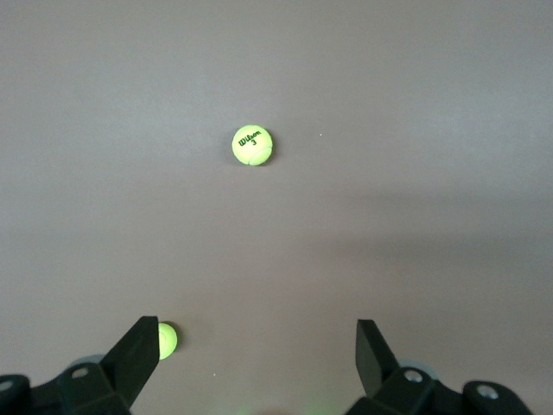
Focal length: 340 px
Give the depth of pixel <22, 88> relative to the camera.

Maybe 23.8 inches.

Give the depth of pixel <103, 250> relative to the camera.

Maybe 25.6 inches.

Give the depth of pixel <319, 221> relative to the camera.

Maybe 24.6 inches.

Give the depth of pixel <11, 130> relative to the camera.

Maybe 24.3 inches.

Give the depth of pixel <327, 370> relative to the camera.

Maybe 26.6 inches.

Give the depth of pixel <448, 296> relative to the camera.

Maybe 25.2 inches.

